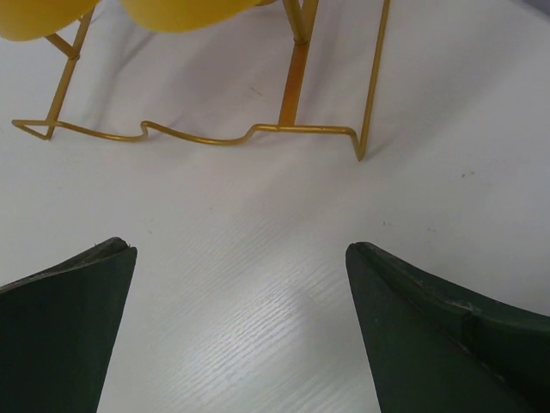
1. Determine whether pixel column 311, row 388 is positioned farther from the camera than pixel column 390, row 311.
(a) Yes (b) No
a
2. When you look at this picture and think about how far things are from the camera, which would you say is nearer, pixel column 116, row 394 or pixel column 95, row 169?
(a) pixel column 116, row 394 (b) pixel column 95, row 169
a
3. Let me know the depth of pixel column 233, row 203.
(a) 21.0 in (b) 35.9 in (c) 7.2 in (d) 12.2 in
d
4. How far away does pixel column 504, row 128 sit from the point where this was shot?
(a) 10.7 in (b) 16.3 in
a
5. Compute the depth of pixel column 123, row 209 in camera coordinates.
(a) 13.3 in (b) 6.6 in (c) 3.3 in
a
6. Distance between pixel column 233, row 203 and pixel column 504, row 128 please
(a) 16.4 in (b) 8.1 in
b
